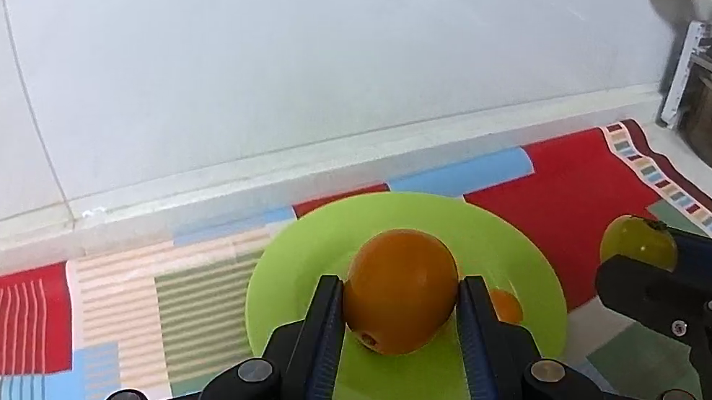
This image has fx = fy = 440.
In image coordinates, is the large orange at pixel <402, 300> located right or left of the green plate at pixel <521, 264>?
left
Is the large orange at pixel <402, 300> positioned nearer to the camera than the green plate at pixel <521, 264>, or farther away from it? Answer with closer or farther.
closer
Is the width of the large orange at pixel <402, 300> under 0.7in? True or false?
False
